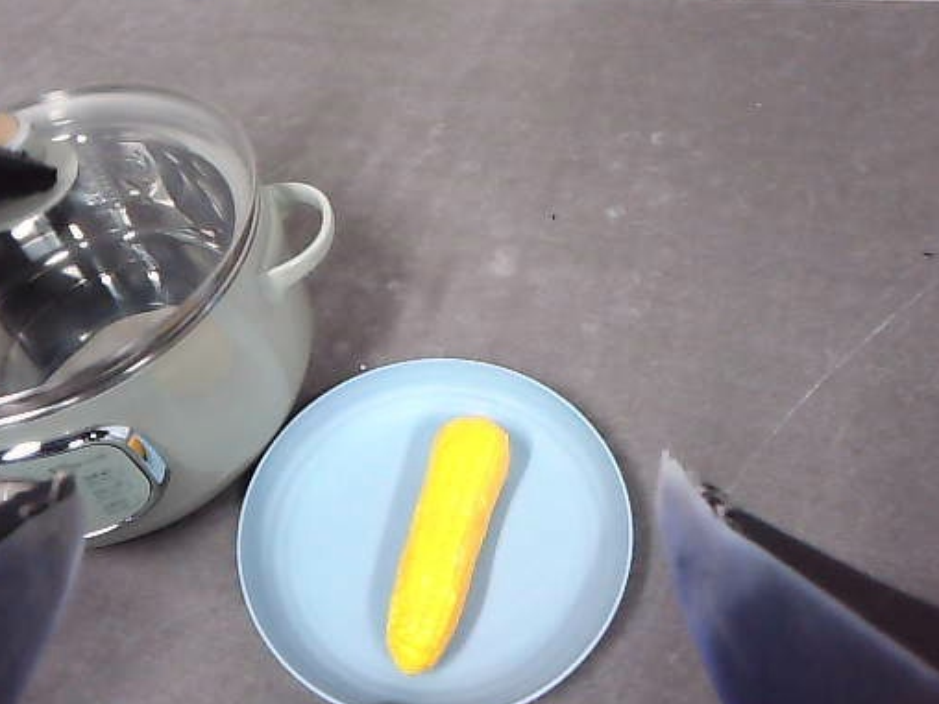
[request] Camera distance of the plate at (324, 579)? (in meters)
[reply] 0.431 m.
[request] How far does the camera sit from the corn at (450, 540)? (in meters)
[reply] 0.398 m.
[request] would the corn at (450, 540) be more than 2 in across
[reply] No.
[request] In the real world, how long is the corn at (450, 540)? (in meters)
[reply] 0.131 m.
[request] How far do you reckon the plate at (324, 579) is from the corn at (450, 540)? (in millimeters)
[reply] 76 mm.
